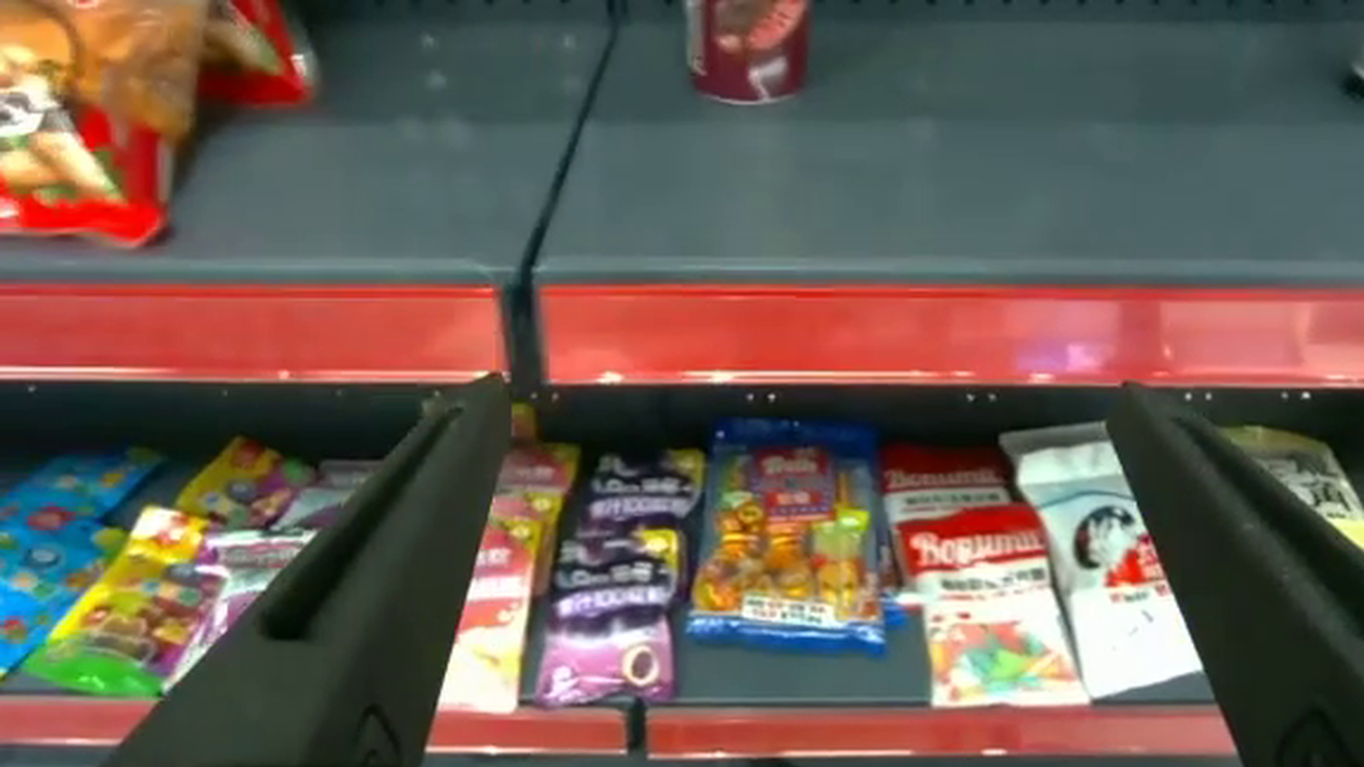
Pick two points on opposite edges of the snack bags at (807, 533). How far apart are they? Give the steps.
True size ≈ 15.1 cm
Edges: (703, 532), (874, 535)
Apparent size = √((874 − 703)² + (535 − 532)²) = 171 px
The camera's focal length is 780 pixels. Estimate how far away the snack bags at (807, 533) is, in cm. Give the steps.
Distance from the camera = focal length × true size / apparent size = 780 × 15.1 / 171 = 68.9 cm
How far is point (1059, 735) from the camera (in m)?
0.629
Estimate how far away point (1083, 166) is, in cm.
37.7
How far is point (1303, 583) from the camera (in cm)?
8.4
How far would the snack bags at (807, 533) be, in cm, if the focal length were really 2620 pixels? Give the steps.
Distance from the camera = focal length × true size / apparent size = 2620 × 15.1 / 171 = 231.4 cm
